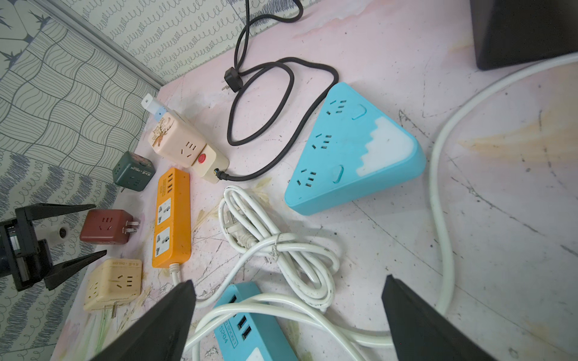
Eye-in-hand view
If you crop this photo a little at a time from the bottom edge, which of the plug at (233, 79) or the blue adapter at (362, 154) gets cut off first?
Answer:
The blue adapter.
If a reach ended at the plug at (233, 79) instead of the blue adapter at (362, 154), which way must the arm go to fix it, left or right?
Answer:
Right.
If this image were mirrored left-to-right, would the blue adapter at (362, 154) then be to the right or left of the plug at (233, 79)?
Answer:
Left.
